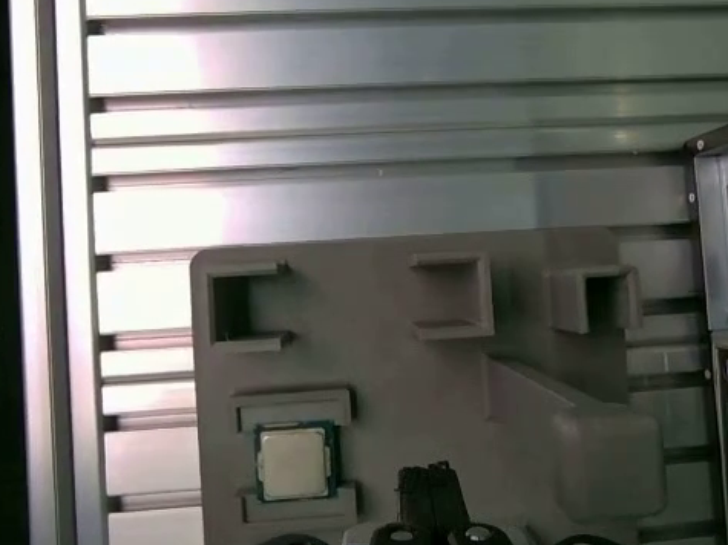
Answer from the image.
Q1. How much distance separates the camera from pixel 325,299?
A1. about 0.305m

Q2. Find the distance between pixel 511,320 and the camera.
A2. about 0.308m

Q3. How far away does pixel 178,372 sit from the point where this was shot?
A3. about 0.309m

